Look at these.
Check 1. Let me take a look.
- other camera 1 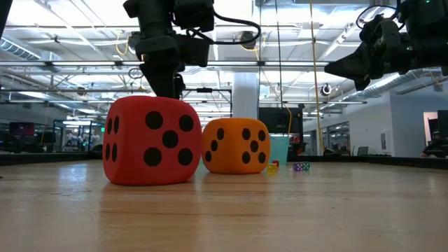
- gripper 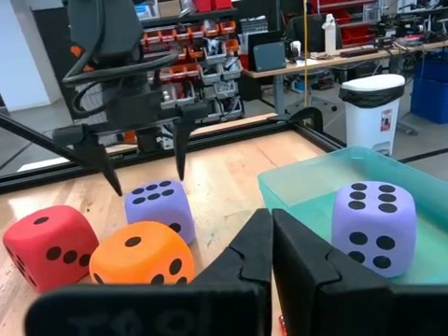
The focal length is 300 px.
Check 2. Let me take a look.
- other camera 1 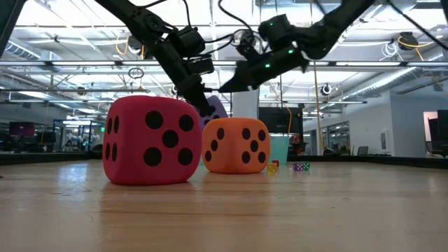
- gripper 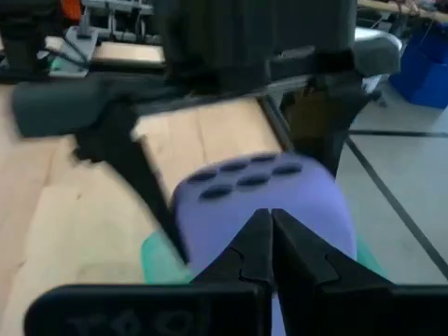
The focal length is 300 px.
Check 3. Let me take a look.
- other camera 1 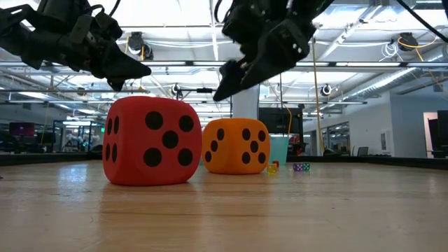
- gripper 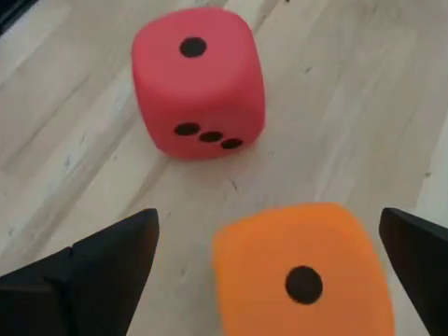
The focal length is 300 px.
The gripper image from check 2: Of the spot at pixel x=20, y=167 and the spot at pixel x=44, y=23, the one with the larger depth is the spot at pixel x=44, y=23.
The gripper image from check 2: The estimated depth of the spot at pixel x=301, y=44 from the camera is 0.10 m.
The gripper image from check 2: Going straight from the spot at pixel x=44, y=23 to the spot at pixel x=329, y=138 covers 0.45 m.
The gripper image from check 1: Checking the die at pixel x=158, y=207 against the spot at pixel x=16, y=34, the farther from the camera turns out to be the spot at pixel x=16, y=34.
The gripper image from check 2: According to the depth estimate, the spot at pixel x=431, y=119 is 2.65 m from the camera.
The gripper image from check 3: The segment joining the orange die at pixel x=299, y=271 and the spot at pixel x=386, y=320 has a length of 0.04 m.
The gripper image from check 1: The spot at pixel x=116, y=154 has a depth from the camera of 0.78 m.
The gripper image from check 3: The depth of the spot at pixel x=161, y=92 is 0.18 m.
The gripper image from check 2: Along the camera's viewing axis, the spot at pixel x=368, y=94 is 0.15 m out.
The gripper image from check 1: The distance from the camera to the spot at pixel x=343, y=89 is 2.57 m.
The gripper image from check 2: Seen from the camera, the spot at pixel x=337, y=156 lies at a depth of 0.17 m.
